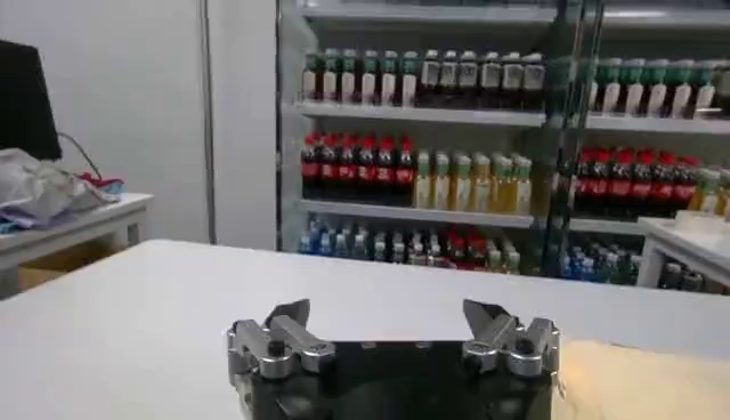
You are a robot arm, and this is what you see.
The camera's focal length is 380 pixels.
Q: Find the distance between the T-shirt at (639, 382) and the camera.
A: 336 mm
Q: Depth to the spot at pixel (18, 336), please.
A: 408 mm
Q: depth from camera for the spot at pixel (619, 318)
A: 513 mm
